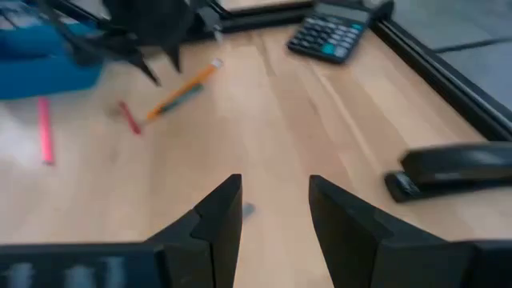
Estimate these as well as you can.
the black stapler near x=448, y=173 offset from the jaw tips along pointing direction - 0.127 m.
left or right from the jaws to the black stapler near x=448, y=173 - Right.
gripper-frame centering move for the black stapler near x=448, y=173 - Right 0.177 m, down 0.060 m.
